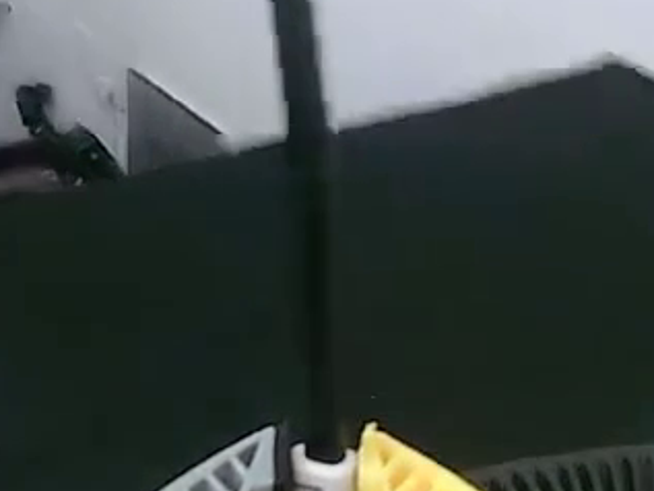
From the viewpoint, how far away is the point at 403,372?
44.1 cm

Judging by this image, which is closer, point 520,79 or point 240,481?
point 240,481

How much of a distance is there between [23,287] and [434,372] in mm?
207

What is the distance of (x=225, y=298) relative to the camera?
47.8 centimetres

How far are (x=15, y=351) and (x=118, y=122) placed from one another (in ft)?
3.40

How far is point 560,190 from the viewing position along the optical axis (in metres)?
0.60

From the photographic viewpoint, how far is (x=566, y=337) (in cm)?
47.5

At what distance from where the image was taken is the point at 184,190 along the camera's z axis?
564 millimetres

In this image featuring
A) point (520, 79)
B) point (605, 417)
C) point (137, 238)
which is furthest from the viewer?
point (520, 79)

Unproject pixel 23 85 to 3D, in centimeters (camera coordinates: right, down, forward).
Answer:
(-48.8, -25.6, 153.9)

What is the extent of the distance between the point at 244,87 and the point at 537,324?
73.8cm

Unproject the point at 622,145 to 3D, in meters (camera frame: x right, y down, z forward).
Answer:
(0.211, -0.071, 0.672)

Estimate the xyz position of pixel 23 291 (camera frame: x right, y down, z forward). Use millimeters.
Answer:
(-150, 23, 469)

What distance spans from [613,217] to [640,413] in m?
0.18

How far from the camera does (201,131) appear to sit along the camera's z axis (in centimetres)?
125.2

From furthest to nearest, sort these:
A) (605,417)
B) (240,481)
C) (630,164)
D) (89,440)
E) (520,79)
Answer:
(520,79) > (630,164) > (605,417) > (89,440) > (240,481)

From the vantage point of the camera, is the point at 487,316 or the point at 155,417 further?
the point at 487,316

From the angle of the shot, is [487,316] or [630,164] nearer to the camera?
[487,316]

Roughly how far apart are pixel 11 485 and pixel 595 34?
585 millimetres

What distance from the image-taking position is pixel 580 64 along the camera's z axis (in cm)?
78.0

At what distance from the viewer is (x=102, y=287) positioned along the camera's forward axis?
476 millimetres

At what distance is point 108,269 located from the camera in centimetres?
49.1

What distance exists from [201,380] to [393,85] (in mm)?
595
